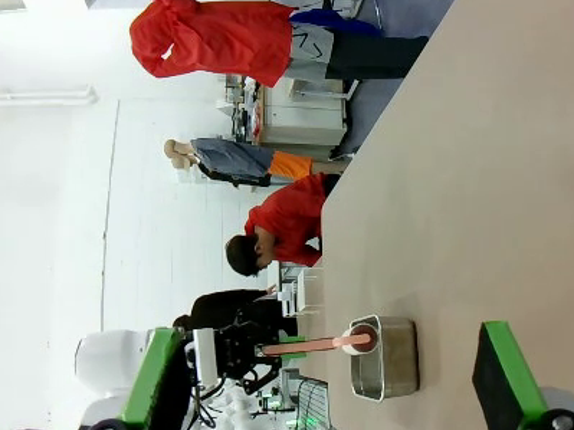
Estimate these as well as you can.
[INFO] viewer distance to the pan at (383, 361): 0.682 meters
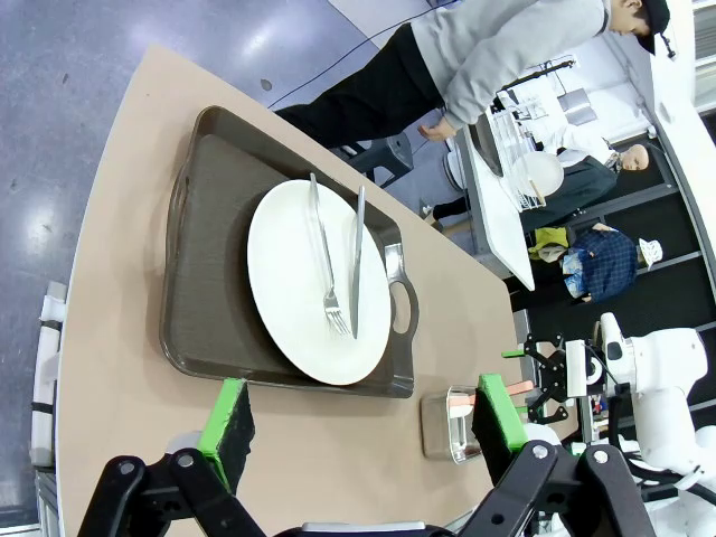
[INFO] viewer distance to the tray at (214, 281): 0.378 meters
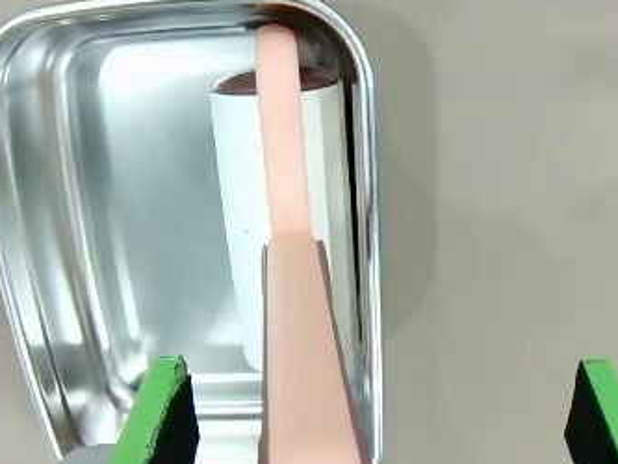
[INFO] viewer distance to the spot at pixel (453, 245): 0.266 meters
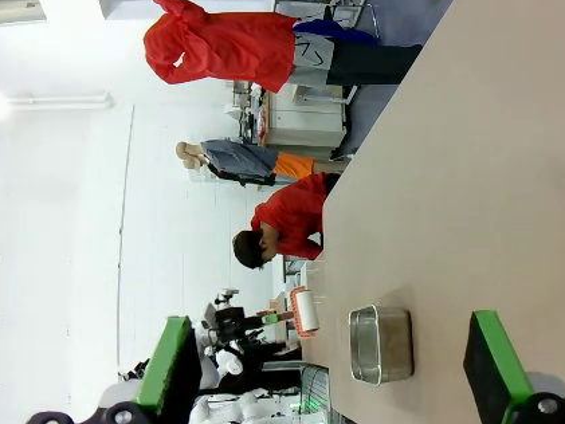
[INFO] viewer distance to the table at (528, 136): 0.415 meters
